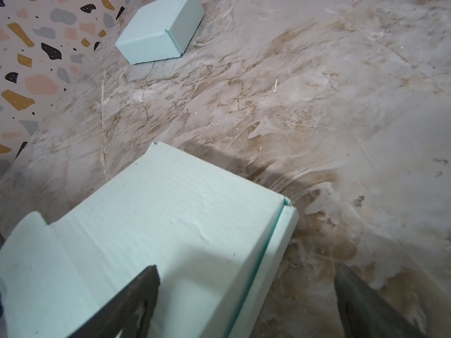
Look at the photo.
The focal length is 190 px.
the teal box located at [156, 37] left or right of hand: left
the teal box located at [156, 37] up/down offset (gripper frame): 12.6 centimetres up
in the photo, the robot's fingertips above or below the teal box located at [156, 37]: below
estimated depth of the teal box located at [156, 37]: 31.3 centimetres
